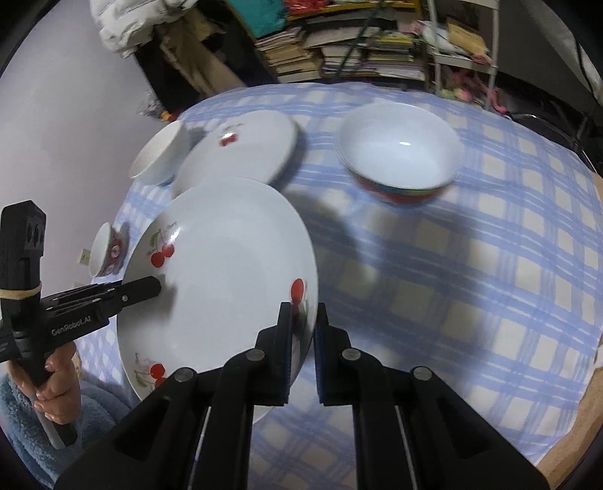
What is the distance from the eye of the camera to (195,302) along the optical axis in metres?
0.17

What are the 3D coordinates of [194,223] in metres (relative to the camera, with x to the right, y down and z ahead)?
(-0.093, -0.023, 0.188)

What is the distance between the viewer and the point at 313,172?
242 millimetres

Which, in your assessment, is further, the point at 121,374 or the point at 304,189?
the point at 121,374

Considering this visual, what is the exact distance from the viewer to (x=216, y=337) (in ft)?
0.50

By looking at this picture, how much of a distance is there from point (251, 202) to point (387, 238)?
11.6 cm

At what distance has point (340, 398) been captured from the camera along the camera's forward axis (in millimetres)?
64

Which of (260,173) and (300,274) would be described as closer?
(300,274)

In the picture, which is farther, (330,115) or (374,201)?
(330,115)

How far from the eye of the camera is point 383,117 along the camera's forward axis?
0.628ft

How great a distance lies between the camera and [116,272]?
0.36 metres

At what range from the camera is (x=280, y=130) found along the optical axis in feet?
0.89

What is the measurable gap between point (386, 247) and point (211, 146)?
0.29 metres

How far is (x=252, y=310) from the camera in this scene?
148mm

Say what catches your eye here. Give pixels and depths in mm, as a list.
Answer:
- red-banded bowl [401,150]: 211 mm
- blue checked tablecloth [470,283]: 148 mm

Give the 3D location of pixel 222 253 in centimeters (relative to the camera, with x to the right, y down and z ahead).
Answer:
(-6.1, 0.2, 17.3)

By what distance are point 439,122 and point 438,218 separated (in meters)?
0.09

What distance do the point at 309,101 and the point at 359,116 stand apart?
5.36 inches
